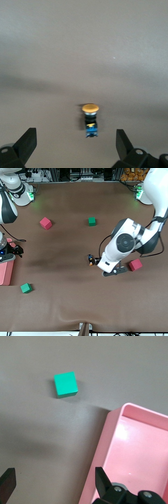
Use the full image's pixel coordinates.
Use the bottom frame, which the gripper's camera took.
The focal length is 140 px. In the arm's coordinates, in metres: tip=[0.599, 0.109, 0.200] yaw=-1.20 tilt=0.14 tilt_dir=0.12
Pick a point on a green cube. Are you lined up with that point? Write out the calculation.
Green cube: pixel (66, 384)
Spot straight below the gripper: (57, 444)
Error right in the picture ≈ 0.024 m
Error up in the picture ≈ 0.147 m
Picture right, in the arm's axes = (cos(yaw), sin(yaw)) = (cos(-1.20), sin(-1.20)) = (0.362, -0.932)
Picture up, in the arm's axes = (-sin(yaw), cos(yaw)) = (0.932, 0.362)
Move = error right × picture right + error up × picture up = 0.024 × (0.362, -0.932) + 0.147 × (0.932, 0.362) = (0.146, 0.031) m
Target = tip + move = (0.599, 0.109) + (0.146, 0.031) = (0.745, 0.140) m
Distance to move = √(0.146² + 0.031²) = 0.149 m
Lined up (within 0.02 m)? 0.149 ≥ 0.02, so no
